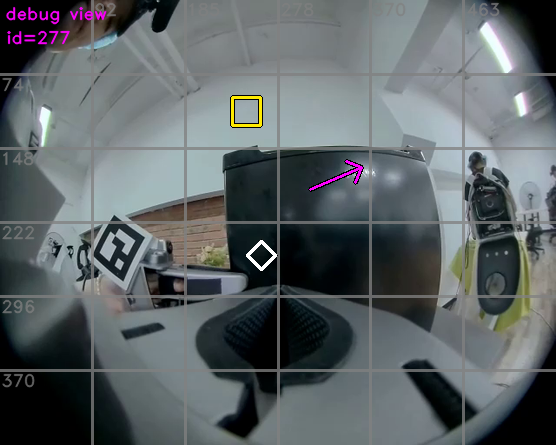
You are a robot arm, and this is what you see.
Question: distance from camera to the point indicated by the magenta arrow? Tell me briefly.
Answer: About 6.8 inches from the camera.

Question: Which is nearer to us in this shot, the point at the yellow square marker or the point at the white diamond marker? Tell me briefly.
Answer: Going with the point at the white diamond marker.

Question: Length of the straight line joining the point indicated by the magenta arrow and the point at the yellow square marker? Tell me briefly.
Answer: They're about 45.4 inches apart.

